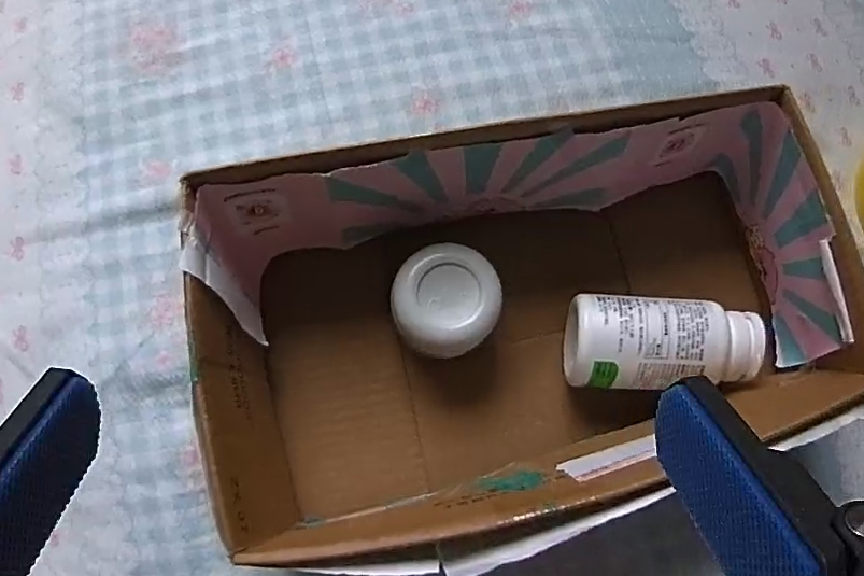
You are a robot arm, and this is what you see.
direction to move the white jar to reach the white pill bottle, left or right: right
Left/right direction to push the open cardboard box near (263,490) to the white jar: right.
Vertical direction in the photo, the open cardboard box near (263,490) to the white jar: up.
